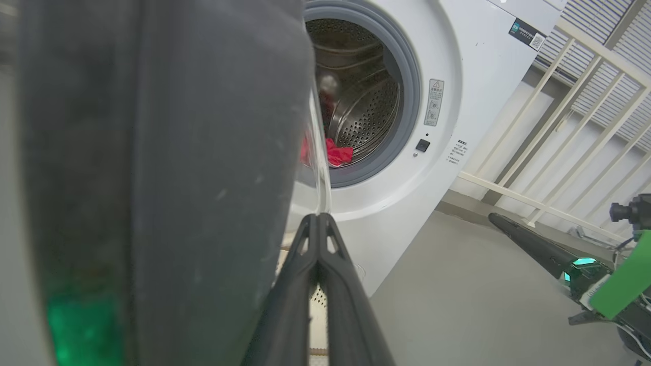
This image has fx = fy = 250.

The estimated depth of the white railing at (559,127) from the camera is one thousand ninety-seven millimetres.
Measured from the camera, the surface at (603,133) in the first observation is one thousand sixty-three millimetres away.
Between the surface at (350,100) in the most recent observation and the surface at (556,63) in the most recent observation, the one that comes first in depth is the surface at (350,100) in the most recent observation.
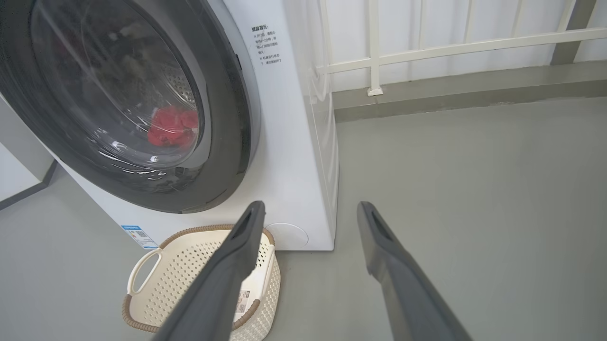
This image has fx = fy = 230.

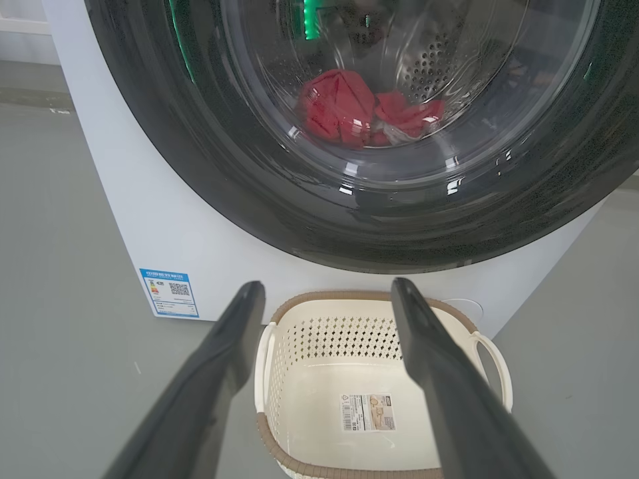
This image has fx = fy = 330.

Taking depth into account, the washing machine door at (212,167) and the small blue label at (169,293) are two hundred seventy-eight millimetres apart.
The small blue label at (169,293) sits five hundred fourteen millimetres from the camera.
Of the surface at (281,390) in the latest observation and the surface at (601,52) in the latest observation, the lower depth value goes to the surface at (601,52) in the latest observation.
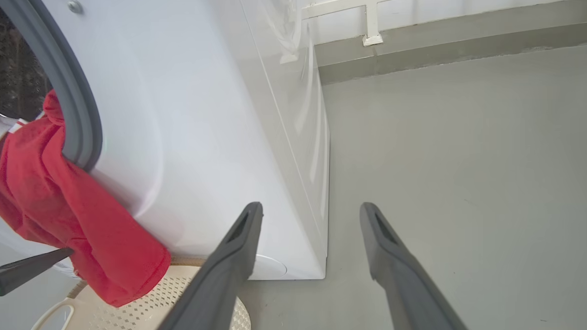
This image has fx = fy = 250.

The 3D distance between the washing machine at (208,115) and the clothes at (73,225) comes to two hundred thirty-seven millimetres.
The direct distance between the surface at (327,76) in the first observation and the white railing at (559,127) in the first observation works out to one thousand one hundred forty-nine millimetres.
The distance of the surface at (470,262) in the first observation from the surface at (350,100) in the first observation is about eight hundred thirty-six millimetres.
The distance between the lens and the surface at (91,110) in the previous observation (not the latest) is three hundred twenty-two millimetres.
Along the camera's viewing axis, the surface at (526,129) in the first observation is one thousand one hundred forty-three millimetres out.
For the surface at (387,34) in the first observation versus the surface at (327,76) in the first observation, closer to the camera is the surface at (387,34) in the first observation.
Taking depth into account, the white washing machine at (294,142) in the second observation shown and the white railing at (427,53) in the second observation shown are nine hundred seventy-five millimetres apart.
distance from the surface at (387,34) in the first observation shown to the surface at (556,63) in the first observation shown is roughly one thousand twenty-one millimetres
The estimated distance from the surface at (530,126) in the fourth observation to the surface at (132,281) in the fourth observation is eight hundred one millimetres.
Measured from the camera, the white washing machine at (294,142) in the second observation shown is three hundred eighty-five millimetres away.
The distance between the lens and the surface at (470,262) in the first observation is one thousand thirteen millimetres.
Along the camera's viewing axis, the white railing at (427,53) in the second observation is one thousand fourteen millimetres out.
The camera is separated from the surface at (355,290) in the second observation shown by four hundred eighty millimetres.
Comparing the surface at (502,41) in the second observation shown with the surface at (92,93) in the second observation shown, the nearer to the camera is the surface at (92,93) in the second observation shown.
